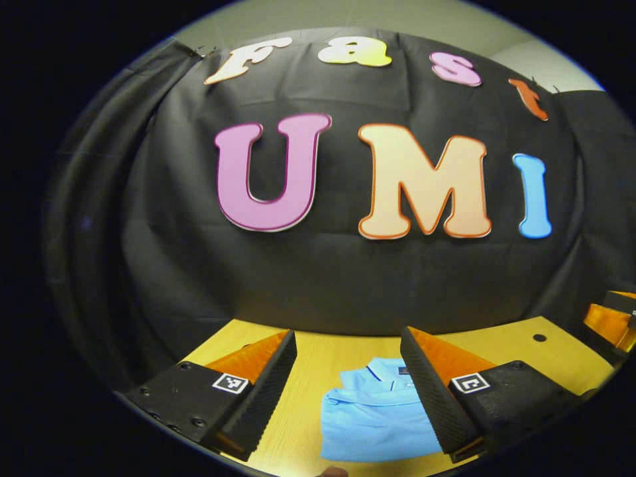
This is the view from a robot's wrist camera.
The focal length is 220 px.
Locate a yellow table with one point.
(x=338, y=352)
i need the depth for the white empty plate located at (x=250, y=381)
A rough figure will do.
I can't see the white empty plate here.
